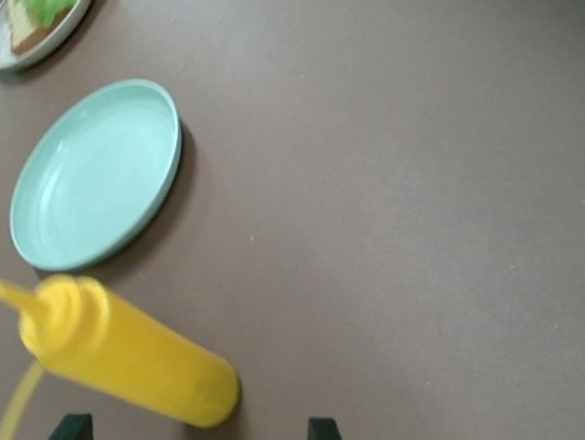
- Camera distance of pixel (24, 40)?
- About 713 mm.
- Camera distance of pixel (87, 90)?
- About 622 mm.
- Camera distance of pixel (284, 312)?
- About 378 mm.
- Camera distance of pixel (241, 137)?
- About 476 mm.
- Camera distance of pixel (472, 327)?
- About 323 mm.
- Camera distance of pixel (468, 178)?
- About 368 mm.
